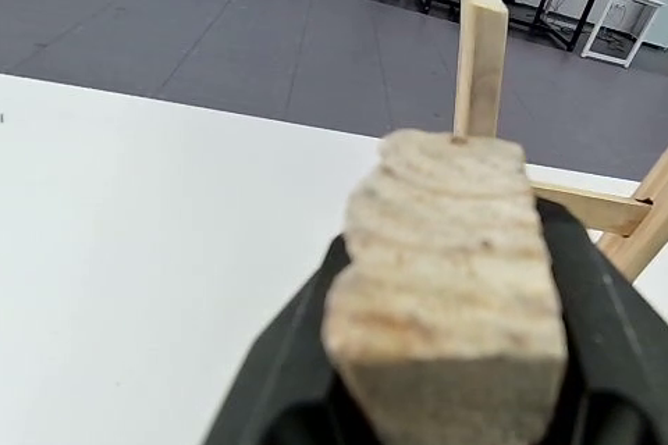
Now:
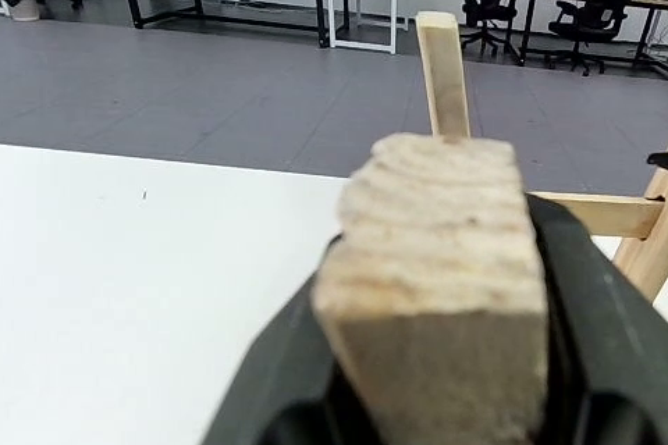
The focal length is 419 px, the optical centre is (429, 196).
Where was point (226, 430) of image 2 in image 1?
on the gripper
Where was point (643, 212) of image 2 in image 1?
moved
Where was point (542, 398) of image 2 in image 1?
on the gripper
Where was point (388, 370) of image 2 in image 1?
on the gripper
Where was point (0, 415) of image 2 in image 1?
out of view
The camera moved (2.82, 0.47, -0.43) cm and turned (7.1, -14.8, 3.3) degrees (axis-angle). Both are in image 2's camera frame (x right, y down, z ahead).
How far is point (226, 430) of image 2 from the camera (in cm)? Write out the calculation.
Same point in image 1: it moves with the camera, so can't triangulate
Depth by eye ≈ 5.2 cm
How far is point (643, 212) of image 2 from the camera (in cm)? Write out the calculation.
Same point in image 1: it moved, so can't triangulate
Depth by eye ≈ 22.2 cm
